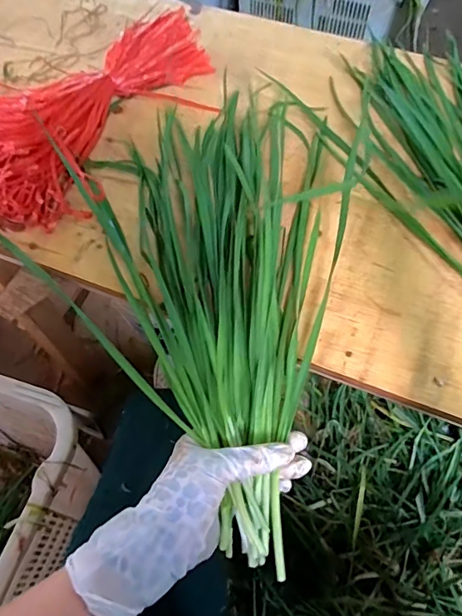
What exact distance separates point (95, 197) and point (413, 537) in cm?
77.9

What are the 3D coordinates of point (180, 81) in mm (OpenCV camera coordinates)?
(-62, -278, 597)

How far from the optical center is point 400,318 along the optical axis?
42.2 cm

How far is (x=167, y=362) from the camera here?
37.9 cm

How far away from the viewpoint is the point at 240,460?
330 millimetres

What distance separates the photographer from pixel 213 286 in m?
0.42

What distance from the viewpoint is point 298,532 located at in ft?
2.71

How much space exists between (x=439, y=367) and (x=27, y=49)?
0.65m

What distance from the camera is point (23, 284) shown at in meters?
0.52

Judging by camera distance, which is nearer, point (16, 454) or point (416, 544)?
point (416, 544)

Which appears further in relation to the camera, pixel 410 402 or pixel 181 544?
pixel 410 402

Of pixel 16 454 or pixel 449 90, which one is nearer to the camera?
pixel 449 90

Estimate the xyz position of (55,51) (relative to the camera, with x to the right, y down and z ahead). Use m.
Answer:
(-0.234, -0.338, 0.643)

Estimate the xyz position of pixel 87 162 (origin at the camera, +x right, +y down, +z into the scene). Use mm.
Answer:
(-158, -158, 525)

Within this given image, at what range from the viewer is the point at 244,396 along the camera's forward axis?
374mm

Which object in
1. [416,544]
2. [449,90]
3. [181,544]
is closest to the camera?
[181,544]

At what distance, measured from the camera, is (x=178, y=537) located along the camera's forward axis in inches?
12.10

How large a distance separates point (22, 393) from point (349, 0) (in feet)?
4.19

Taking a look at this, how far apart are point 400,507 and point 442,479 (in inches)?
4.27

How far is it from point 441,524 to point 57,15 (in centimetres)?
103.7

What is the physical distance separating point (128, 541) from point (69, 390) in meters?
0.83

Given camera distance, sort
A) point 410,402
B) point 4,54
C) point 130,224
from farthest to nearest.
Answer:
point 4,54 > point 130,224 > point 410,402

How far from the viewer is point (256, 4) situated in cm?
137.1
